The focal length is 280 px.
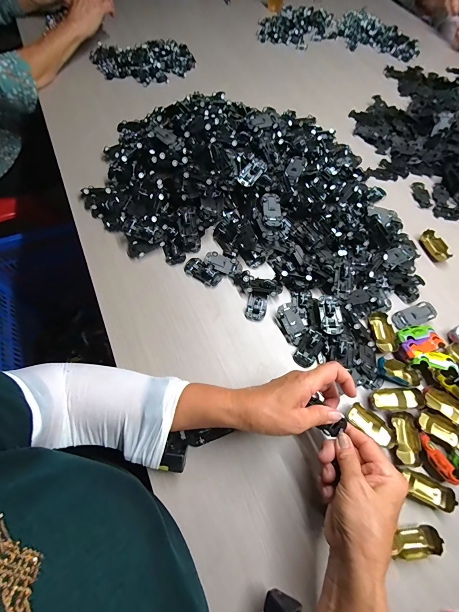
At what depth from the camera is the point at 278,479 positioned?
35.2cm

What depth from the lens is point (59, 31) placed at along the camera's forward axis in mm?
700

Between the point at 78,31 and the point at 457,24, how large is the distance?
104.5 centimetres

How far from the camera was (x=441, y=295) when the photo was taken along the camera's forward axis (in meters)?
0.479

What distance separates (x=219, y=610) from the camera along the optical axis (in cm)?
29.7

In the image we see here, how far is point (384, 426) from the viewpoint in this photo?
0.372 m

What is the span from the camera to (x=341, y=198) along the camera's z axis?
0.508 meters

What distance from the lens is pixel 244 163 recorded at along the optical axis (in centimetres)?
49.4

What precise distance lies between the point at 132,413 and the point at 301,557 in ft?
0.822

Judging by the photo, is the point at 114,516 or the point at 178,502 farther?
the point at 178,502

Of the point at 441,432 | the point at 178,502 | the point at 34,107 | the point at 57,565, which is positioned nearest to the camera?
the point at 57,565

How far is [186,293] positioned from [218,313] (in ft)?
0.209

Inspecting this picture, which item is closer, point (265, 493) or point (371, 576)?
point (371, 576)

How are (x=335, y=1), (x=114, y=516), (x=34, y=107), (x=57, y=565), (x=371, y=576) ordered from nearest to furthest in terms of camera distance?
1. (x=57, y=565)
2. (x=114, y=516)
3. (x=371, y=576)
4. (x=34, y=107)
5. (x=335, y=1)

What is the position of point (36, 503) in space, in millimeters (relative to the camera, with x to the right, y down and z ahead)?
(-130, 133, 189)

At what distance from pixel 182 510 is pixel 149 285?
316 millimetres

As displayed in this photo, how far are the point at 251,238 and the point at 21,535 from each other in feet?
1.373

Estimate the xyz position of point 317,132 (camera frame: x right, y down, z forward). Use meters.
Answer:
(0.186, -0.369, 0.597)

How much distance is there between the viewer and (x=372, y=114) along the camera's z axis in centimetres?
67.5

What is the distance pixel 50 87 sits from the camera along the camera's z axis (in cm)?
74.0

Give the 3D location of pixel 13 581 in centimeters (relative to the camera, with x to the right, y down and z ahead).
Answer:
(-11.6, 14.8, 15.1)

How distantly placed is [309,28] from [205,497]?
1.207 metres

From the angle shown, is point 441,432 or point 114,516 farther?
point 441,432
